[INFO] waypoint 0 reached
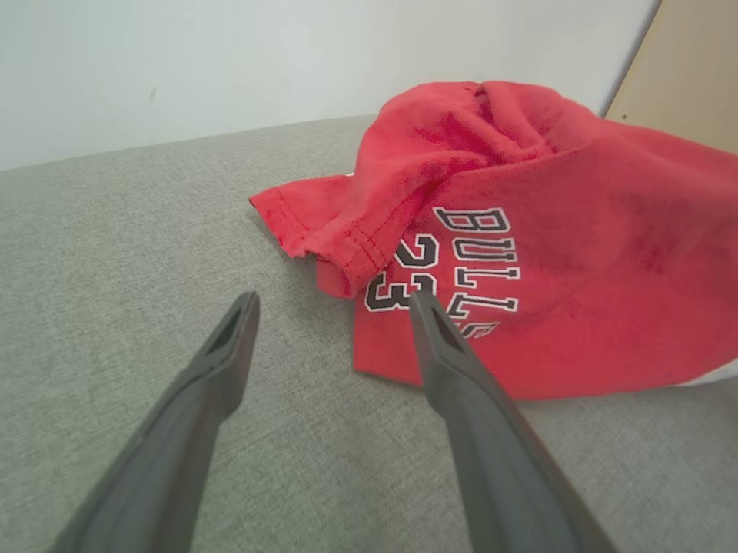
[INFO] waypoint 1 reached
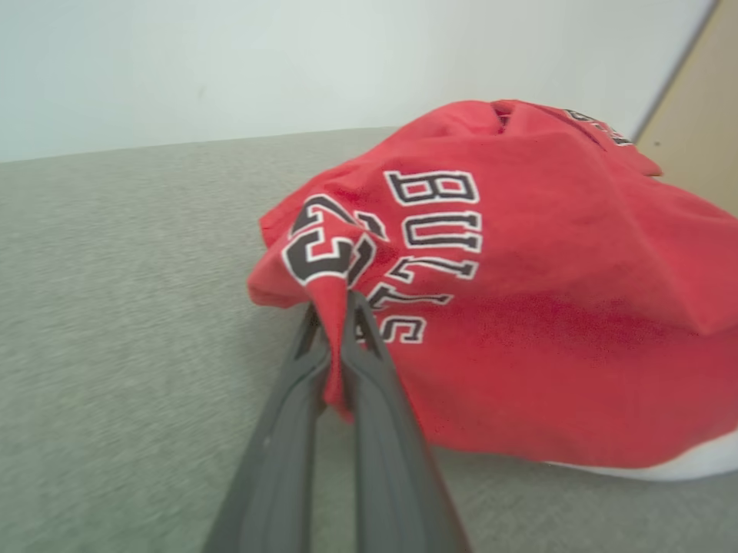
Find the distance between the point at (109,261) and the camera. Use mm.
about 166 millimeters
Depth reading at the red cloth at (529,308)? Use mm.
about 131 millimeters
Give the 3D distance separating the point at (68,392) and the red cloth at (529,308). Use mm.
about 162 millimeters
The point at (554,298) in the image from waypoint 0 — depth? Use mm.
about 157 millimeters
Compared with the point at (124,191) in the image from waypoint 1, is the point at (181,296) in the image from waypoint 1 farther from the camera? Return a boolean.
false
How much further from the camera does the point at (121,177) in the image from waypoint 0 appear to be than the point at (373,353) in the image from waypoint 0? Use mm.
about 88 millimeters
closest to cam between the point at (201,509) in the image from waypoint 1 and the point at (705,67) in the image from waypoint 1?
the point at (201,509) in the image from waypoint 1
